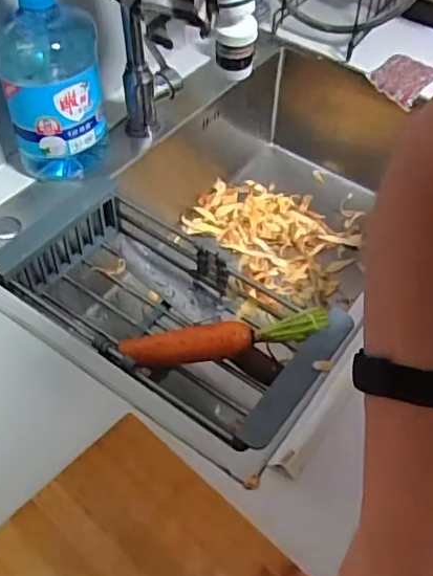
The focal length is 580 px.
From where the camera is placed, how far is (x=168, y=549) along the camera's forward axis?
1.539ft

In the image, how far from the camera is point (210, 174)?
1094 millimetres

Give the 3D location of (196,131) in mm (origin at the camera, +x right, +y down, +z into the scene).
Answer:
(-34, -273, 1020)

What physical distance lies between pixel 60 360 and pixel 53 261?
19.2 centimetres

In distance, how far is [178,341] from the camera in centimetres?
65.4

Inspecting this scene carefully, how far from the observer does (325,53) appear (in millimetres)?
967

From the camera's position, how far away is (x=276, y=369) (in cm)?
66.1

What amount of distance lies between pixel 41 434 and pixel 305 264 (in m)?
0.507

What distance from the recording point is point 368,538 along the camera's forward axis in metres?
0.359

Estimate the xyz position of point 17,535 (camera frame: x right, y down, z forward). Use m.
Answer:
(-0.158, 0.197, 0.474)

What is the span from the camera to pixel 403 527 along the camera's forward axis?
1.149 ft

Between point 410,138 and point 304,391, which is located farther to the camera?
point 304,391

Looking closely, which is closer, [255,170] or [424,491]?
[424,491]

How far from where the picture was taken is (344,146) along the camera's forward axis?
44.12 inches

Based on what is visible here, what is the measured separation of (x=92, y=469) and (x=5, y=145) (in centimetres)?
46.0

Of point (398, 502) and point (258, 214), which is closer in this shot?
point (398, 502)

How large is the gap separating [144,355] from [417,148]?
43.7 cm

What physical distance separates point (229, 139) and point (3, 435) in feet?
2.217

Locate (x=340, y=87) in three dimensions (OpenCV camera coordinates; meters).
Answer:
(0.229, -0.371, 1.071)

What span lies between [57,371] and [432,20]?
840 mm

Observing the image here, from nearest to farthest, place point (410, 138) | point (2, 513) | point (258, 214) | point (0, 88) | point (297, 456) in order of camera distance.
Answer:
point (410, 138)
point (297, 456)
point (2, 513)
point (0, 88)
point (258, 214)

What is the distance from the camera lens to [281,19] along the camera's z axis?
3.297ft

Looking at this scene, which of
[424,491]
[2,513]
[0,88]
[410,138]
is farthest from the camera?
[0,88]
